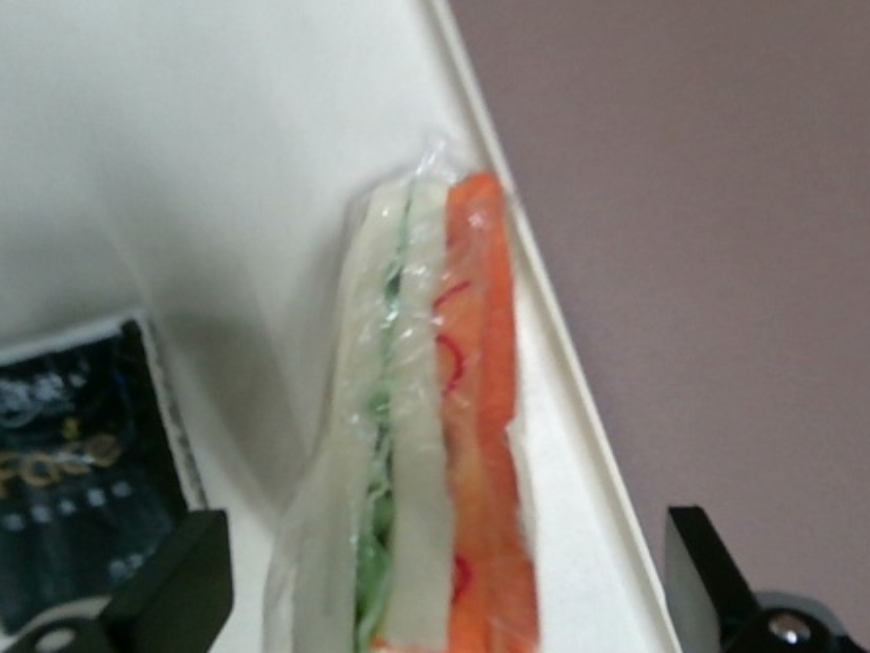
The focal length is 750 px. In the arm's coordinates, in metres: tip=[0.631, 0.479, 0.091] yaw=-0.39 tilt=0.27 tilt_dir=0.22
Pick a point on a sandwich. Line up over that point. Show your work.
Sandwich: at (439, 552)
Going straight down, the gripper lands at: (436, 479)
Gap right in the image ≈ 0.000 m
Gap up in the image ≈ -0.016 m
Image right, in the arm's axes = (cos(yaw), sin(yaw)) = (cos(-0.39), sin(-0.39)) = (0.925, -0.380)
Image up, in the arm's axes = (-sin(yaw), cos(yaw)) = (0.380, 0.925)
Move = gap right · image right + gap up · image up = 0.000 · (0.925, -0.380) + (-0.016) · (0.380, 0.925) = (-0.006, -0.015) m
New position = tip + move = (0.631, 0.479) + (-0.006, -0.015) = (0.625, 0.464) m
Distance to move = √((-0.006)² + (-0.015)²) = 0.016 m
Lined up before moving (within 0.02 m)? 0.016 < 0.02, so yes
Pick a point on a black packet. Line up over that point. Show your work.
Black packet: at (57, 464)
Going straight down, the gripper lands at: (436, 479)
Gap right in the image ≈ -0.097 m
Gap up in the image ≈ 0.002 m
Image right, in the arm's axes = (cos(yaw), sin(yaw)) = (cos(-0.39), sin(-0.39)) = (0.925, -0.380)
Image up, in the arm's axes = (-sin(yaw), cos(yaw)) = (0.380, 0.925)
Move = gap right · image right + gap up · image up = -0.097 · (0.925, -0.380) + 0.002 · (0.380, 0.925) = (-0.089, 0.039) m
New position = tip + move = (0.631, 0.479) + (-0.089, 0.039) = (0.542, 0.518) m
Distance to move = √((-0.089)² + 0.039²) = 0.097 m
Lined up before moving (within 0.02 m)? 0.097 ≥ 0.02, so no
